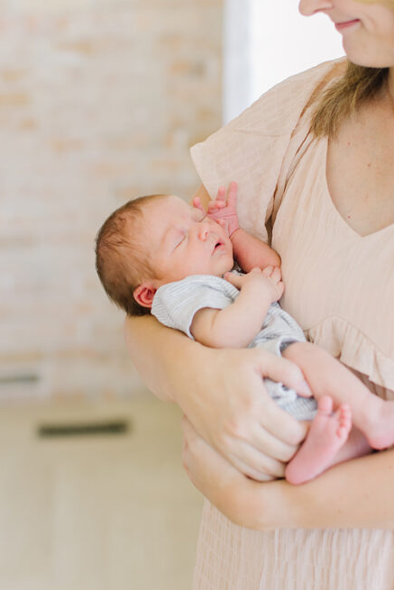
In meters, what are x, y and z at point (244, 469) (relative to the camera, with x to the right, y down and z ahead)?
(0.06, 0.22, 1.15)

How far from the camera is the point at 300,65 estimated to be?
6.47 feet

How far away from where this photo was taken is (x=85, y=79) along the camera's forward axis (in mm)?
3288

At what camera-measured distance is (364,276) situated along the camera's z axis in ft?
3.74

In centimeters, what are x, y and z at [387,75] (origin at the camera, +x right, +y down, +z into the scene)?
(27, -31, 126)

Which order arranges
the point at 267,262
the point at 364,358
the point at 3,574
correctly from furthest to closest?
1. the point at 3,574
2. the point at 267,262
3. the point at 364,358

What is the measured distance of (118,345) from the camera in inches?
140

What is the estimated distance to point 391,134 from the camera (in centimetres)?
122

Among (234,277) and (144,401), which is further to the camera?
(144,401)

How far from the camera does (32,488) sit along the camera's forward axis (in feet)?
10.3

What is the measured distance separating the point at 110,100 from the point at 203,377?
2326 millimetres

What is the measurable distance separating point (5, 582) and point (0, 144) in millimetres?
1558

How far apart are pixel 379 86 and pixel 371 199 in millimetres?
190

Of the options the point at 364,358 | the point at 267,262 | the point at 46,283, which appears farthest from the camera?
the point at 46,283

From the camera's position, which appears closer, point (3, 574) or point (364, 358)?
point (364, 358)

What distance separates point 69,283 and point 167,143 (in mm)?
660

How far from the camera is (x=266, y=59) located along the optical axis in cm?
224

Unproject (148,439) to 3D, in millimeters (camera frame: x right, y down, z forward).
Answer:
(-182, 541, 3421)

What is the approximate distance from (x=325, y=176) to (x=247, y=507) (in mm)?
469

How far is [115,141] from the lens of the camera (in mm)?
3355

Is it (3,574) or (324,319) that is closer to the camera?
(324,319)

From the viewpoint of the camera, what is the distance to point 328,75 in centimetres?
138

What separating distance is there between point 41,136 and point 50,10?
46 cm
